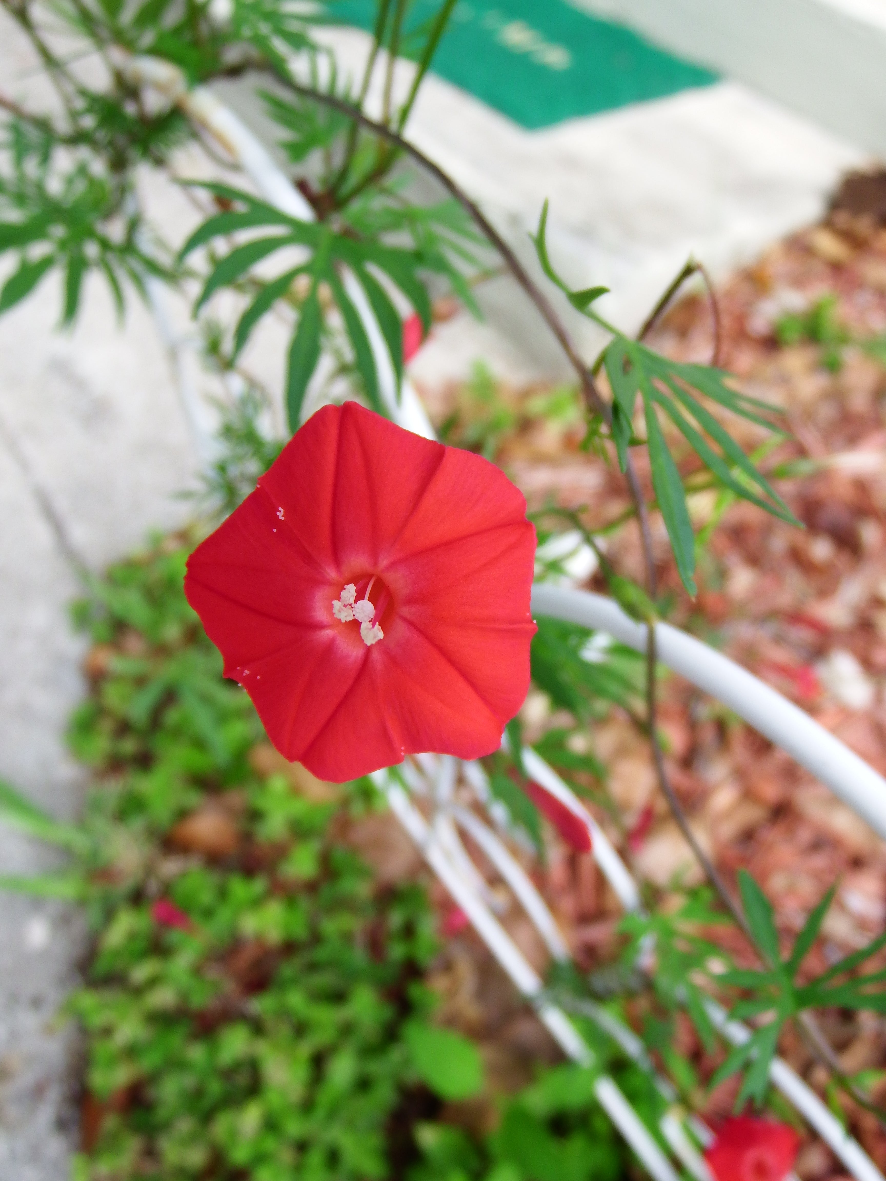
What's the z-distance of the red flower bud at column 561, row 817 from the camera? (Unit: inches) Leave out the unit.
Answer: 8.3
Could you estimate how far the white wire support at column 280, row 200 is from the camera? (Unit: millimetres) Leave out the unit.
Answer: 200
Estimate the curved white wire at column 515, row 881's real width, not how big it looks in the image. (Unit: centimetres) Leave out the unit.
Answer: 0.5
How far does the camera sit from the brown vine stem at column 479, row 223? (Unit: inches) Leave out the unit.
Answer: 6.5
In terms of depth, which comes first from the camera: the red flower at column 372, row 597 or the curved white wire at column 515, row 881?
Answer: red flower
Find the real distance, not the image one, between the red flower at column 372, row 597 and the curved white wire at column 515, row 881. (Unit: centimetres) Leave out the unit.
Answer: 16.0
